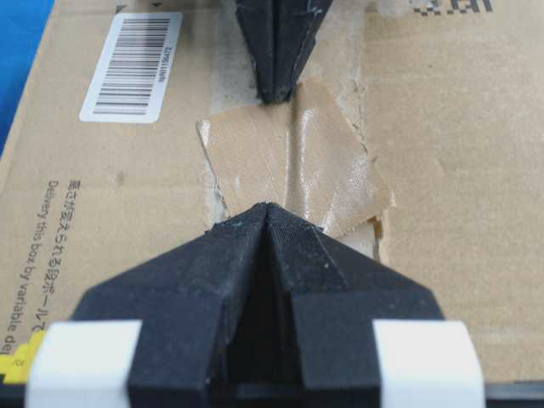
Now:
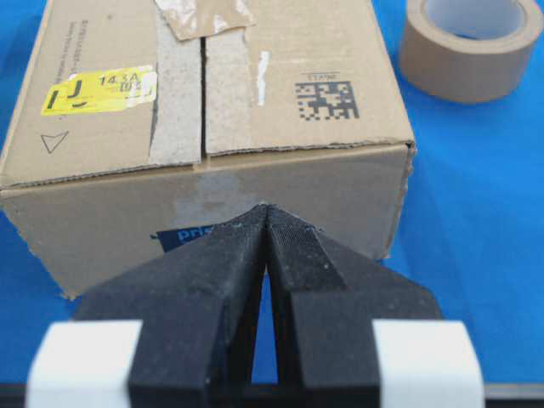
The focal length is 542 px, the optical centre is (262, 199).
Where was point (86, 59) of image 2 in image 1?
[65, 262]
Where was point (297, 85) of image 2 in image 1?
out of view
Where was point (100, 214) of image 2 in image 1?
out of view
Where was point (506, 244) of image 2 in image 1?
out of view
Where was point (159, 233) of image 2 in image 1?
out of view
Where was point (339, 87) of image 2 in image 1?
out of view
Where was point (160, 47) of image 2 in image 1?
hidden
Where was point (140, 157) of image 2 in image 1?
out of view
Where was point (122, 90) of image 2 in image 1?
hidden
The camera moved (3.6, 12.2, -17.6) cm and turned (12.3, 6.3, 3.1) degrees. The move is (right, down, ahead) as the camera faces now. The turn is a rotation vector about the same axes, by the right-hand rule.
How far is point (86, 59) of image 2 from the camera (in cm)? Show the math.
Same point in image 1: (65, 262)
Lens distortion: small
Without the rotation = (65, 262) rotated by (-12.3, -6.3, -3.1) degrees = (-11, 405)
Disparity in y = 405 − 59 = 346 px
Pixels from centre = 405 − 199 = 206 px
Depth = (focal length × move down − pixels from centre × move ahead) ÷ disparity = (542 × 12.2 − 206 × (-17.6)) ÷ 346 = (6612.4 − (-3625.6)) ÷ 346 = 10238 ÷ 346 = 29.6 cm
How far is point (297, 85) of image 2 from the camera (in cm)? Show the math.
Same point in image 1: out of view, so can't triangulate
Estimated depth ≈ 27.3 cm
